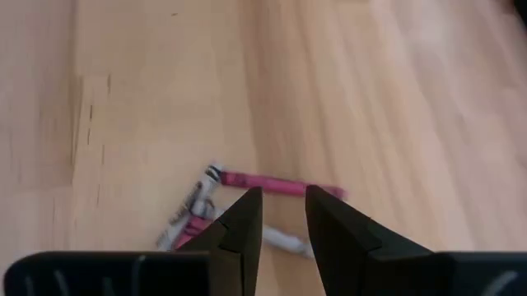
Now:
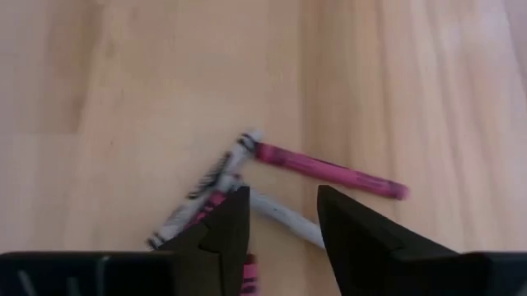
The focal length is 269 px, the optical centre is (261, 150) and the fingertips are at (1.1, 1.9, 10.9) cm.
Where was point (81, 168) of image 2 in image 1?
[77, 210]
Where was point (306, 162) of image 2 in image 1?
[263, 182]
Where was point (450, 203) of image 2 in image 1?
[382, 199]
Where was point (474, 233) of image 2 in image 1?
[406, 226]
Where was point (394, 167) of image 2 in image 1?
[335, 175]
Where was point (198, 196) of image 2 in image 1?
[179, 220]
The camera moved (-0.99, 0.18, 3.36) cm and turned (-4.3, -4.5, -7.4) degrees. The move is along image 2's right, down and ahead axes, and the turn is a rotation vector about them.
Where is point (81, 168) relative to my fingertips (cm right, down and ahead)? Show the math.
Match in image 1: (77, 210)
Lens distortion: small, but the point shifts too little to triangulate reliably
Depth ≈ 12.6 cm
Right of the camera = (x − centre x) × depth ÷ focal length = (81 − 261) × 12.6 ÷ 269 = -8.4 cm
Down from the camera = (y − centre y) × depth ÷ focal length = (168 − 150) × 12.6 ÷ 269 = 0.8 cm
From the fingertips = (right, down, depth) − fingertips = (-8.4, 0.8, 12.6) − (1.1, 1.9, 10.9) = (-9.5, -1.1, 1.7) cm
Is that point where the fingertips would close? no
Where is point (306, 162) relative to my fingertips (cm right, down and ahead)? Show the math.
Match in image 1: (263, 182)
Lens distortion: small
Corrected for the turn = (263, 182) rotated by (4.3, 4.5, 7.4) degrees = (281, 163)
Parallax in x = 281 − 306 = -25 px
Pixels from centre = 281 − 261 = 20 px
Depth = (focal length × move right − pixels from centre × move ahead) ÷ parallax = (269 × (-0.99) − 20 × 3.36) ÷ (-25) = (-266.31 − 67.2) ÷ (-25) = -333.51 ÷ (-25) = 13.3 cm
Right of the camera = (x − centre x) × depth ÷ focal length = (306 − 261) × 13.3 ÷ 269 = 2.2 cm
Down from the camera = (y − centre y) × depth ÷ focal length = (162 − 150) × 13.3 ÷ 269 = 0.6 cm
From the fingertips = (right, down, depth) − fingertips = (2.2, 0.6, 13.3) − (1.1, 1.9, 10.9) = (1.1, -1.3, 2.4) cm
Is that point where the fingertips would close? no
